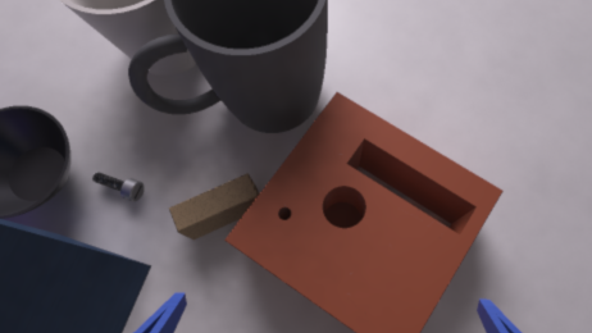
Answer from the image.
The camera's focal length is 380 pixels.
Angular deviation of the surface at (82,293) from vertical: 24°
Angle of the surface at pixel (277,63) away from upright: 0°
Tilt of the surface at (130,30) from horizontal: 80°
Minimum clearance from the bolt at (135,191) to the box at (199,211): 36 mm
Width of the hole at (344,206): 26 mm
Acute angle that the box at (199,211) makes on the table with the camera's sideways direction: 24°
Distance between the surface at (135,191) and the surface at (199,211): 59 mm
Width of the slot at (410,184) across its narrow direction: 20 mm
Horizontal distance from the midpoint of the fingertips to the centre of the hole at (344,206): 55 mm
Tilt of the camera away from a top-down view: 21°
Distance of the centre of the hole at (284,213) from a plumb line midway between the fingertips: 57 mm
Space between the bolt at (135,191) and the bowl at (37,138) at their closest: 14 mm
